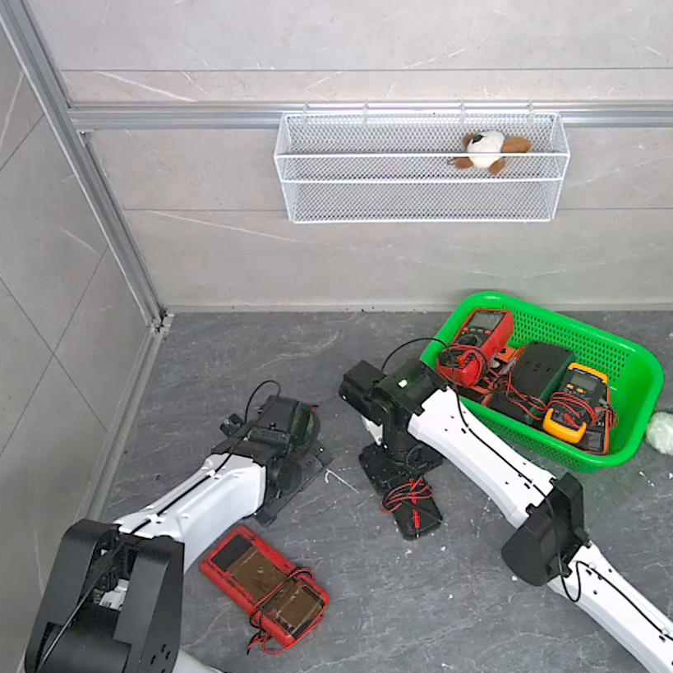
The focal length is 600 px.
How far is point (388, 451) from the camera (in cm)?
83.7
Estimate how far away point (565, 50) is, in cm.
86.9
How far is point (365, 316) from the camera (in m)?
1.218
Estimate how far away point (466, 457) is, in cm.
70.3
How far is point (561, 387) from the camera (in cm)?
99.5
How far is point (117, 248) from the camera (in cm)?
110.4
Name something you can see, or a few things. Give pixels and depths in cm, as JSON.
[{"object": "black multimeter", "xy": [538, 368], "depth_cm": 103.4}, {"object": "yellow multimeter", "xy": [582, 413], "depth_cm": 95.7}, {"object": "red flat multimeter case", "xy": [284, 600], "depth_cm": 82.1}, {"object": "orange grey Victor multimeter", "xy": [601, 422], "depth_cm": 99.6}, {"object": "small brown white plush", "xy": [482, 149], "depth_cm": 88.2}]
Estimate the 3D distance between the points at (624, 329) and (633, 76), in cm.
48.3
